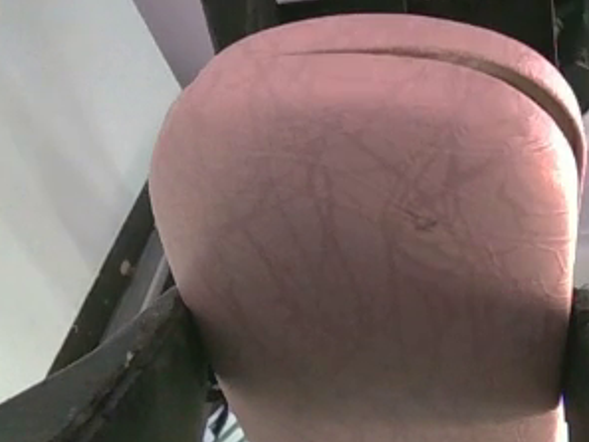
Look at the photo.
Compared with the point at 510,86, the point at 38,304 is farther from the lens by thirty-six centimetres.
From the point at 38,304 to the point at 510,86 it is forty centimetres.
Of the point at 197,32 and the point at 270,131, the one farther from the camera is the point at 197,32.
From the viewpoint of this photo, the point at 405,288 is eleven centimetres away.
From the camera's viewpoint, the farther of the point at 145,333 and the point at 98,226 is the point at 98,226.
